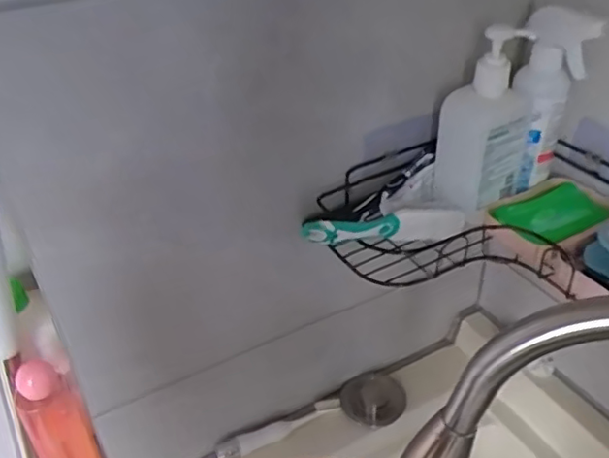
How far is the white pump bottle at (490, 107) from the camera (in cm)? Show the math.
Edges: (494, 25), (474, 211)
Actual size across the line of sight ~ 18.1 cm
Apparent size = sqrt((494 - 474)**2 + (211 - 25)**2) = 187 px
Focal length ~ 590 px
Distance from the camera = focal length * actual size / apparent size = 590 * 18.1 / 187 = 57.1 cm
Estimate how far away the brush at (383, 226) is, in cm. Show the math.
Edges: (301, 229), (465, 222)
Actual size across the line of sight ~ 15.4 cm
Apparent size = sqrt((465 - 301)**2 + (229 - 222)**2) = 164 px
Distance from the camera = focal length * actual size / apparent size = 590 * 15.4 / 164 = 55.4 cm
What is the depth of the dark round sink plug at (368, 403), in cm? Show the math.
Edges: (339, 400), (406, 400)
Actual size across the line of sight ~ 8.8 cm
Apparent size = 406 - 339 = 67 px
Distance from the camera = focal length * actual size / apparent size = 590 * 8.8 / 67 = 77.5 cm
